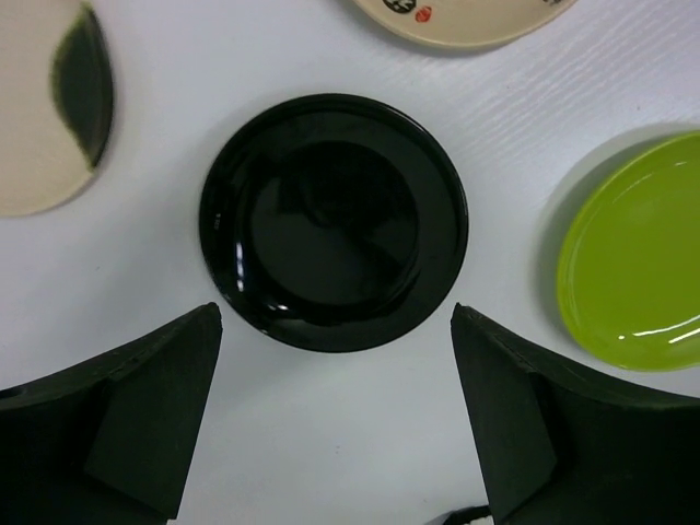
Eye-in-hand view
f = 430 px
1. If the lime green plate @ (628, 278) were shoved to the left across the picture, would it head toward the edge or the middle?
A) the middle B) the edge
A
2. Suppose you stand behind the camera facing the same way. Which shoulder, left or right, is the lime green plate @ (628, 278) farther from?
A) left B) right
A
3. If I push the beige speckled plate @ (457, 24) from its left side, will it move away from the centre or toward the centre of the photo?
A) away from the centre B) toward the centre
A
